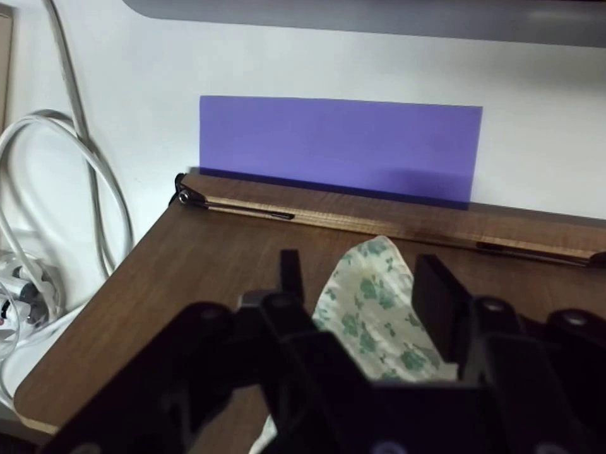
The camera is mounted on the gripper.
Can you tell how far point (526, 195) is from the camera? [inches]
Approximately 16.5 in.
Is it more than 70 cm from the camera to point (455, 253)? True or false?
false
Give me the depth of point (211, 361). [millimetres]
Point (211, 361) sits about 110 mm away.
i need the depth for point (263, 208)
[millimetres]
Roughly 420 mm.
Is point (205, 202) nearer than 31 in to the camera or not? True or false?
true
